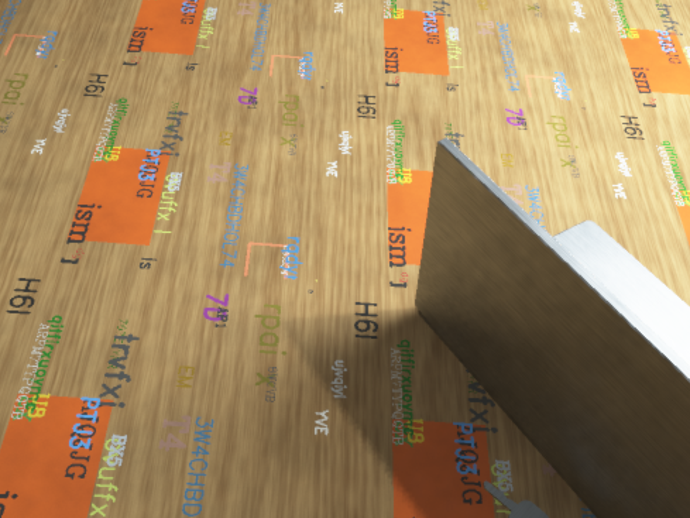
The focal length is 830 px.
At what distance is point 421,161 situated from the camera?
835mm

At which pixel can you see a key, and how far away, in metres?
(521, 514), 0.588 metres

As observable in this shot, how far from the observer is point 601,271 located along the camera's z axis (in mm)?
740

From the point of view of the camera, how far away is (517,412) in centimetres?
62.6

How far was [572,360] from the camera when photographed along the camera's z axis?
1.740ft

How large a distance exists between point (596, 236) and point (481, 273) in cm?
23.4

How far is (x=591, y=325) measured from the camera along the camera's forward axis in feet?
1.626

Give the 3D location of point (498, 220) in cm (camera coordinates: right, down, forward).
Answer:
(9.8, -2.4, 53.3)

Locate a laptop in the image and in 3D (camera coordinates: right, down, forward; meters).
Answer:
(622,388), at (0.166, 0.078, 0.497)

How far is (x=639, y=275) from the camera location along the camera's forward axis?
0.741 metres

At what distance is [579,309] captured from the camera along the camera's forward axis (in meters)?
0.500

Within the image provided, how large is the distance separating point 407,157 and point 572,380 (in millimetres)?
357

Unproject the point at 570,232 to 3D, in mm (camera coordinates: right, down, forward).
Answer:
(207, -24, 770)

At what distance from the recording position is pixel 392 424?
63.1cm
